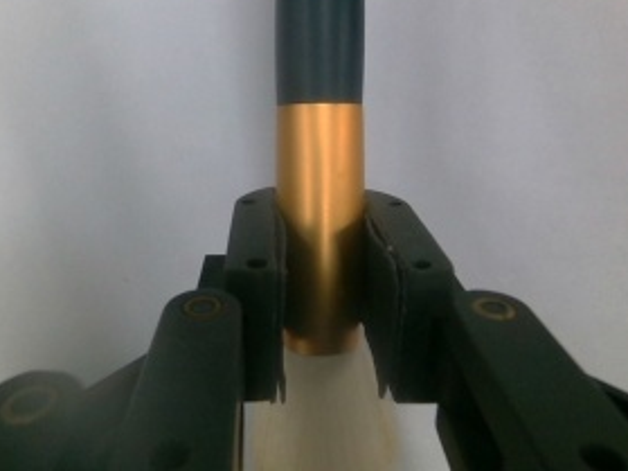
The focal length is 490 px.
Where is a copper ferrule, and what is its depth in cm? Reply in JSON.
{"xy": [318, 127], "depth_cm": 7.5}
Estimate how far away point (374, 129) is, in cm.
13.7
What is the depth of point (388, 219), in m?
0.084
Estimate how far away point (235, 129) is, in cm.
14.0
